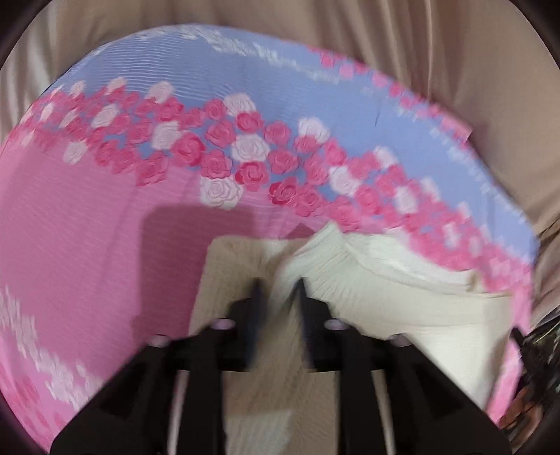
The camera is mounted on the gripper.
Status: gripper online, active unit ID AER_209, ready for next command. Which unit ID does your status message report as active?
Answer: AER_209
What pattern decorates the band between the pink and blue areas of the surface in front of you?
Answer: Clustered pink and white flowers
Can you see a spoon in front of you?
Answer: No, there is no spoon in view.
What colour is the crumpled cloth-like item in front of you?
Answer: It is cream or off-white.
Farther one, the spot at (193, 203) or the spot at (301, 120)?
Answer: the spot at (301, 120)
